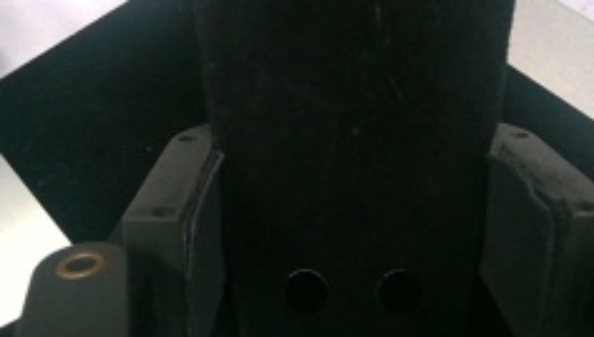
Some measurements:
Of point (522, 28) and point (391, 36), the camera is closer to point (391, 36).
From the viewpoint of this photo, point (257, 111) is 7.9 cm away.
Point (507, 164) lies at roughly 7.8 cm from the camera.
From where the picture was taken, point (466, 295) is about 9.0 cm away.
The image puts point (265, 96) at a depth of 7.8 cm.
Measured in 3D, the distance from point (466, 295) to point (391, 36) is 4.4 cm.
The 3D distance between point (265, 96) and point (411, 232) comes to 3.1 cm.
